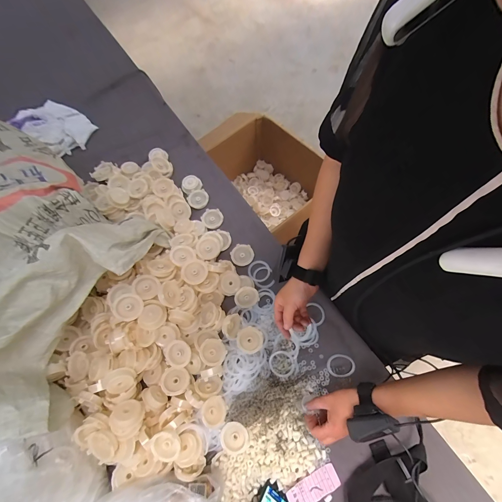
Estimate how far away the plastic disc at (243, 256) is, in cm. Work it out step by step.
Opposite edges: (229, 255), (254, 255)
True size ≈ 6.0 cm
Size in pixels = 254 − 229 = 25 px
Focal length ≈ 250 px
Depth = focal length × true size ÷ size in pixels = 250 × 6.0 ÷ 25 = 60.0 cm
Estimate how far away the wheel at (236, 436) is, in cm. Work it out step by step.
Opposite edges: (234, 421), (234, 454)
True size ≈ 6.1 cm
Size in pixels = 454 − 421 = 33 px
Depth = focal length × true size ÷ size in pixels = 250 × 6.1 ÷ 33 = 46.2 cm
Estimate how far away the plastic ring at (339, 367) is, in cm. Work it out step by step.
Opposite edges: (326, 366), (355, 366)
True size ≈ 6.2 cm
Size in pixels = 355 − 326 = 29 px
Depth = focal length × true size ÷ size in pixels = 250 × 6.2 ÷ 29 = 53.4 cm
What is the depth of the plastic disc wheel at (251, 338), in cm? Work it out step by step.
Opposite edges: (250, 326), (250, 354)
True size ≈ 6.0 cm
Size in pixels = 354 − 326 = 28 px
Depth = focal length × true size ÷ size in pixels = 250 × 6.0 ÷ 28 = 53.6 cm
